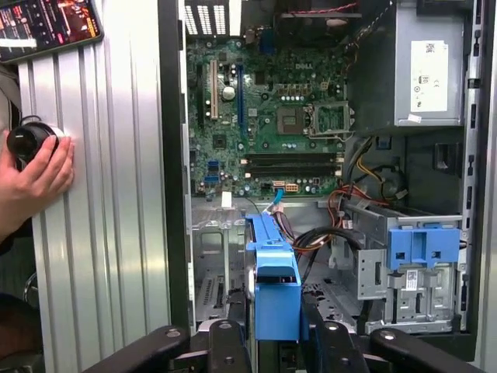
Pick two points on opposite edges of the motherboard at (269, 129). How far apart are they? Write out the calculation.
Real span ≈ 22.4 cm
Edge pixels: (269, 53), (269, 195)
Apparent span = 195 − 53 = 142 px
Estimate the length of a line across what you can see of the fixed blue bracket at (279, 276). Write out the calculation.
Real span ≈ 2.0 cm
Edge pixels: (256, 279), (298, 274)
Apparent span = √((298 − 256)² + (279 − 274)²) = 42 px
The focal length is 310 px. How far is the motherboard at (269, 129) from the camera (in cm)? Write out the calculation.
Depth = focal length × real span ÷ apparent span = 310 × 22.4 ÷ 142 = 48.9 cm
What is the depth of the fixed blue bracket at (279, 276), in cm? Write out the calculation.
Depth = focal length × real span ÷ apparent span = 310 × 2.0 ÷ 42 = 14.8 cm
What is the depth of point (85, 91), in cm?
49.2
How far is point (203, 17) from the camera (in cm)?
41.0
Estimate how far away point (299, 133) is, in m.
0.490
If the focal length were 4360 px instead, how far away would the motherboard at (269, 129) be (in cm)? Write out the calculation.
Depth = focal length × real span ÷ apparent span = 4360 × 22.4 ÷ 142 = 687.8 cm
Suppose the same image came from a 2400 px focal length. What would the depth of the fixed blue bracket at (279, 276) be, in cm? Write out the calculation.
Depth = focal length × real span ÷ apparent span = 2400 × 2.0 ÷ 42 = 114.3 cm
